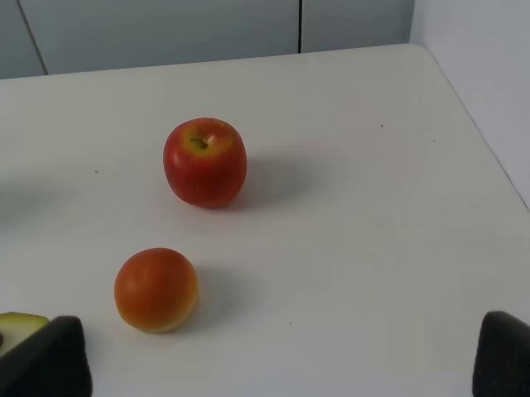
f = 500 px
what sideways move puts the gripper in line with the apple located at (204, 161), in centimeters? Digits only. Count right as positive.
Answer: -5.6
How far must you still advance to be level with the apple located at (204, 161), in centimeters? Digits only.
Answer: 32.7
